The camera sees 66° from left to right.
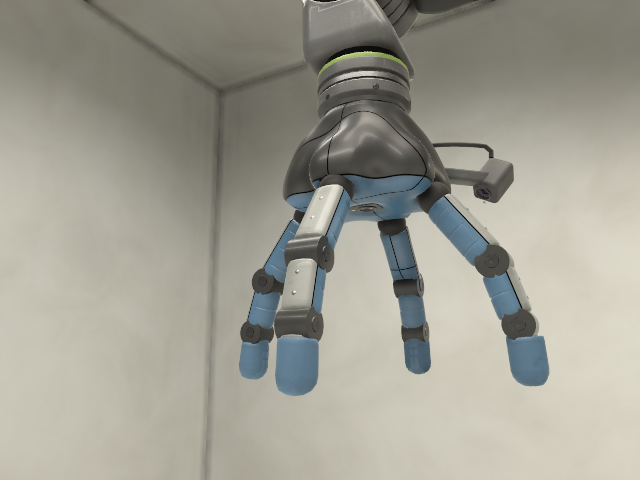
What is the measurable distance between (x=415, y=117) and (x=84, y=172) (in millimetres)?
1436

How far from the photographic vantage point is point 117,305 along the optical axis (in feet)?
6.835

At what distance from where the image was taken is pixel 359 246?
2.237m

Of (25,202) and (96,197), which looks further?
(96,197)

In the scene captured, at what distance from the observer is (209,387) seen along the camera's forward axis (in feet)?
8.195

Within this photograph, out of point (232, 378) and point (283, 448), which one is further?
point (232, 378)

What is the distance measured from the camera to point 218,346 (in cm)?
252.0

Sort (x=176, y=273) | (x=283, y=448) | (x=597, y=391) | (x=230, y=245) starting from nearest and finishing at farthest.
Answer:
(x=597, y=391), (x=283, y=448), (x=176, y=273), (x=230, y=245)

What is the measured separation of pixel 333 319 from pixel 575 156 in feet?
3.891

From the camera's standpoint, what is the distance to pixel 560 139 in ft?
6.245

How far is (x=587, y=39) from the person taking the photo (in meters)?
1.926

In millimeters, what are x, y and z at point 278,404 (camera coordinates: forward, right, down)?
(2285, -192, 761)

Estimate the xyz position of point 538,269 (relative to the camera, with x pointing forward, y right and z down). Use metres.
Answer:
(1.853, 0.820, 0.111)

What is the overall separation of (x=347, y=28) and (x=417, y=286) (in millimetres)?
175

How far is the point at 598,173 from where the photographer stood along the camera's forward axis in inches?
71.49

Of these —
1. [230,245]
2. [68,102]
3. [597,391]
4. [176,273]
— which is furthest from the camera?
[230,245]

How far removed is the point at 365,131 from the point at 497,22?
2.181 metres

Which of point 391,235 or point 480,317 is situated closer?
point 391,235

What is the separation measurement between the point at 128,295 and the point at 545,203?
1752mm

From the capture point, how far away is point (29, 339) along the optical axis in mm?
1746

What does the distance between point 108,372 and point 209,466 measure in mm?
762

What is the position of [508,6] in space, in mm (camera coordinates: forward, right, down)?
(2110, 806, -998)

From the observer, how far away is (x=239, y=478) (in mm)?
2310
